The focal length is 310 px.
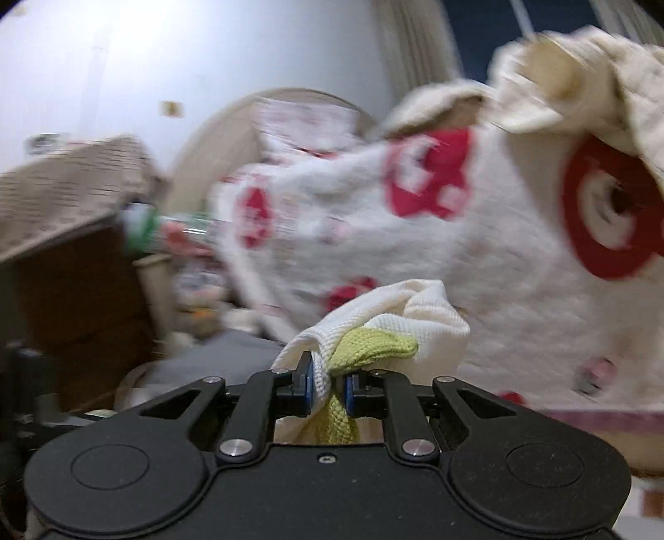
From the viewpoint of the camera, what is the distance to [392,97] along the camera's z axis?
6.534 ft

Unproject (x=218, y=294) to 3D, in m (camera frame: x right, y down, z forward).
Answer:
(-0.347, 0.014, 0.952)

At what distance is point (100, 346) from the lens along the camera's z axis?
0.672m

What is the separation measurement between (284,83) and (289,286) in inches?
49.66

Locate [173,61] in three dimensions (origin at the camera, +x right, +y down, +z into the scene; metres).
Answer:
(-0.756, -1.117, 1.073)

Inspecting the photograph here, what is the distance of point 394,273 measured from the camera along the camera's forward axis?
1.992ft

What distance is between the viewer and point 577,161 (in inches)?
12.23

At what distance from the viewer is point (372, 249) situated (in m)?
0.635

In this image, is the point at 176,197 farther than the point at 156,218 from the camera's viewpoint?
Yes

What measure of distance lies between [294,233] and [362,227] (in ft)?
0.811

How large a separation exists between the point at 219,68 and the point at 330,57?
0.779 meters

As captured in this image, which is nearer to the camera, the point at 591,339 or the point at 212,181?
the point at 591,339

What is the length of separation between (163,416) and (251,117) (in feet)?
5.204

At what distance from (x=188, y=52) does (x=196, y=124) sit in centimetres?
43.2

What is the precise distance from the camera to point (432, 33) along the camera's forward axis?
1.666 metres

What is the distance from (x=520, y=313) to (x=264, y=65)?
1698 mm

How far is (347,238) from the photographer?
68.0 cm

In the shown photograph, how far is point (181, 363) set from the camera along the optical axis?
60.9 cm

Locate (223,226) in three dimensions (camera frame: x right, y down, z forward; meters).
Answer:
(-0.378, -0.230, 1.066)

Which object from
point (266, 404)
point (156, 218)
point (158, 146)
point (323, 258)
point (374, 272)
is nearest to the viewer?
point (266, 404)

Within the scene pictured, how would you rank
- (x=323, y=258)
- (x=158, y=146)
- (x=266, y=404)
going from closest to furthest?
(x=266, y=404)
(x=323, y=258)
(x=158, y=146)

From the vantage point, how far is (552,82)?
29.8 cm

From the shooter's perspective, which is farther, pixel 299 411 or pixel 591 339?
pixel 591 339
